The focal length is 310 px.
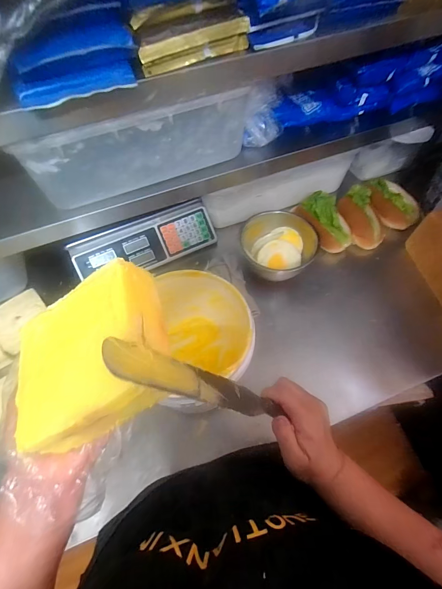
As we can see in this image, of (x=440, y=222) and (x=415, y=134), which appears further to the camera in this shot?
(x=415, y=134)

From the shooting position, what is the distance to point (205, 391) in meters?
0.23

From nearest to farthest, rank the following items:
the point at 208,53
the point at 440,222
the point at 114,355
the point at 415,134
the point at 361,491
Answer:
the point at 114,355 → the point at 361,491 → the point at 208,53 → the point at 440,222 → the point at 415,134

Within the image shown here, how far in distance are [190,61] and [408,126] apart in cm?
56.8

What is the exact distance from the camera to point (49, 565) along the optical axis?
23.4 cm

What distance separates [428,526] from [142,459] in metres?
0.42

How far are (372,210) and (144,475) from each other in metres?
0.75

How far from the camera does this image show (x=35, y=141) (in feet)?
1.49

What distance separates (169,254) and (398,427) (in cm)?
114.3

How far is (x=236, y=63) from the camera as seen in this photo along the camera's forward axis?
466 millimetres

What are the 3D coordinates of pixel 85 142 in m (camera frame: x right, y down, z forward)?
(-0.212, -0.239, 0.485)

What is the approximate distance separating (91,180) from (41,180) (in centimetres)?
7.9

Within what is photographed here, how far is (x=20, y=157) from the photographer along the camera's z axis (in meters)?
0.47

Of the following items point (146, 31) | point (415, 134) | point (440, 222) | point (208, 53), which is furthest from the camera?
point (415, 134)

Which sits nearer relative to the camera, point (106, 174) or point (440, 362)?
point (106, 174)

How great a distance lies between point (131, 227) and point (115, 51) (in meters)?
0.35

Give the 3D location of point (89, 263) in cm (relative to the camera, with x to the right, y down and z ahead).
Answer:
(-29.3, -7.0, 69.0)

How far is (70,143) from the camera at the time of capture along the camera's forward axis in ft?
1.56

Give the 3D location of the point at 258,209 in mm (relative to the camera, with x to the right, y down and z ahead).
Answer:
(94, -215, 784)

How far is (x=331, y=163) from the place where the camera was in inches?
29.81

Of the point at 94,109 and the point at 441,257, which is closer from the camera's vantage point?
the point at 94,109

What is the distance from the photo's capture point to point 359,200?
771mm

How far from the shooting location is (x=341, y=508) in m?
0.32
